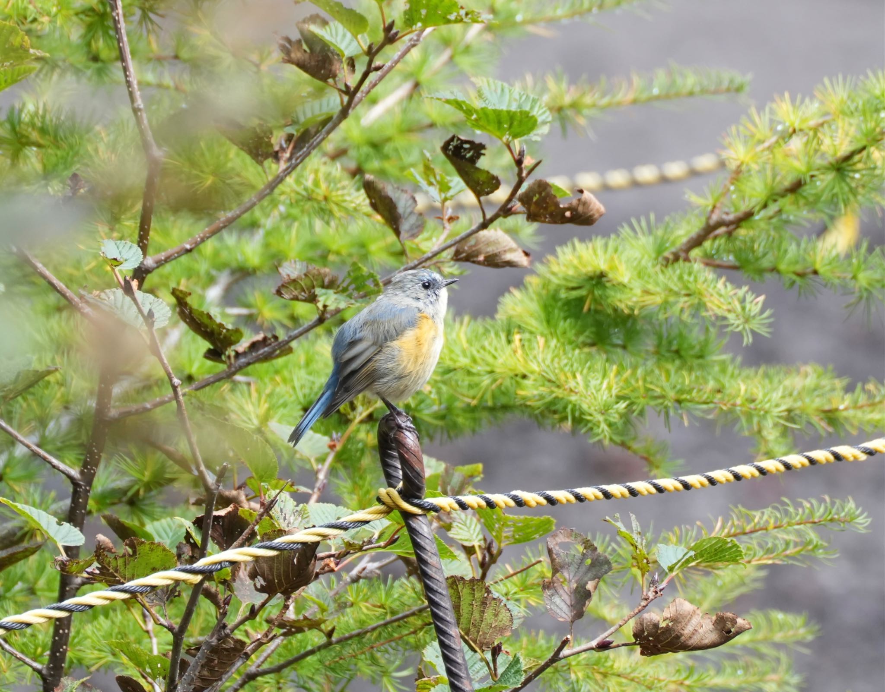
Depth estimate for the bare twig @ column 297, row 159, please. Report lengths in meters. 0.753 m
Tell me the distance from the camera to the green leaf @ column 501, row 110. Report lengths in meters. 0.690 m
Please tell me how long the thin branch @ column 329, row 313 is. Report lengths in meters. 0.287 m
